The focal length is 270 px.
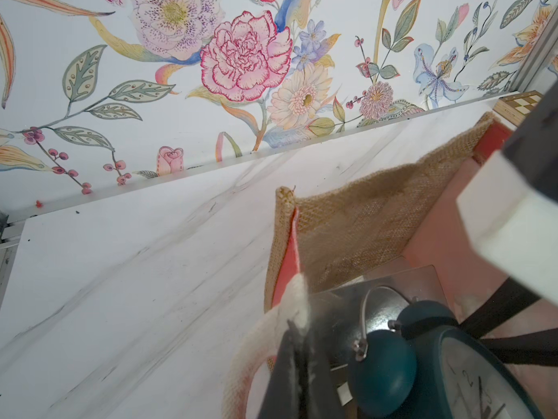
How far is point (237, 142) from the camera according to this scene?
0.519m

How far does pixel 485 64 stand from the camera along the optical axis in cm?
61.0

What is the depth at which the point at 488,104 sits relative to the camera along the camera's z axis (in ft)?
2.031

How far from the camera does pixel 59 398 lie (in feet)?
1.009

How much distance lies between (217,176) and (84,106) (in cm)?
20.3

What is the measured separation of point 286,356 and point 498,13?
786mm

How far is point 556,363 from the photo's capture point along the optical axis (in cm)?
12.6

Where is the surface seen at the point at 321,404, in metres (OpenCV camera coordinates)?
(0.011, 0.043, 0.067)

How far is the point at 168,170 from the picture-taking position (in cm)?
51.1

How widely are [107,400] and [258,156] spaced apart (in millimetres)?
383

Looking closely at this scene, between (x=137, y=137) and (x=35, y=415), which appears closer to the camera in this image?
(x=35, y=415)

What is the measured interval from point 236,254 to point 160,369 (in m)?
0.147

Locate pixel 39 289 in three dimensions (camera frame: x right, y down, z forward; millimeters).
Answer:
(-299, 93, 378)

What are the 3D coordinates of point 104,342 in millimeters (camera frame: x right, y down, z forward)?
(-196, 140, 336)

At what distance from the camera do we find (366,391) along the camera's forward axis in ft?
0.380

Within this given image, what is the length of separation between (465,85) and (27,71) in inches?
33.26

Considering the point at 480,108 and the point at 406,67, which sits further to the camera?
the point at 480,108

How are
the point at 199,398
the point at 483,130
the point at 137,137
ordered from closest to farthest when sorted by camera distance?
the point at 483,130, the point at 199,398, the point at 137,137

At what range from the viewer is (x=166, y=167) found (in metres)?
0.506

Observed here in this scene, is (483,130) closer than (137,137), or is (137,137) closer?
(483,130)

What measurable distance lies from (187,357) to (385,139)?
485mm

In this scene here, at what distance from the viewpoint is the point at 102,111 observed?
412 millimetres

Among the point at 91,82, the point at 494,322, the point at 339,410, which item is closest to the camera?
the point at 339,410
